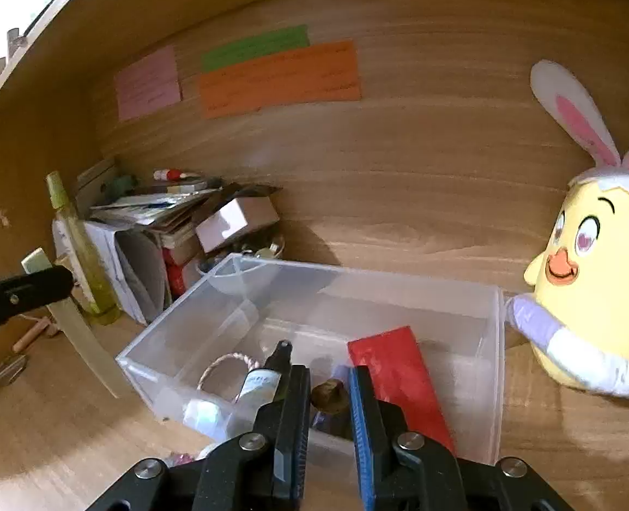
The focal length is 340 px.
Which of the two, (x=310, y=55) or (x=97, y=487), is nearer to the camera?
(x=97, y=487)

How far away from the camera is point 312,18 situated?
11.30 inches

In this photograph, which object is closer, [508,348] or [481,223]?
[508,348]

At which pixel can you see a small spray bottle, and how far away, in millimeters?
(260, 378), 227 millimeters

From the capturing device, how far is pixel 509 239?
1.025ft

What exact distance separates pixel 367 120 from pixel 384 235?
130 millimetres

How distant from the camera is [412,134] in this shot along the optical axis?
1.020 feet

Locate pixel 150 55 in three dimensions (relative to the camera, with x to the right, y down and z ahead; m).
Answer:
(-0.230, -0.289, 0.375)

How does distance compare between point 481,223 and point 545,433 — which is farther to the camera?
point 481,223

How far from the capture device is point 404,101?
0.978 feet

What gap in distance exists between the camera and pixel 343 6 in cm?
27.0

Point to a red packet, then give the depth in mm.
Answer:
(401, 378), 235 mm

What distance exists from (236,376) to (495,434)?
0.229m

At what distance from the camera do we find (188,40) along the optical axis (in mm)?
347

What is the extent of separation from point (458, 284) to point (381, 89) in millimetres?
201

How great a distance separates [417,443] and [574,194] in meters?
0.242

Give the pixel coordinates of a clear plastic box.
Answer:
[495,368]

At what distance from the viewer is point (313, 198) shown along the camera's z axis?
391 mm

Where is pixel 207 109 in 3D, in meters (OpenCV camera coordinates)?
(-0.136, -0.190, 0.388)

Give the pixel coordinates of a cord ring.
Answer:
[222,365]

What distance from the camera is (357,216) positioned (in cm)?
37.9
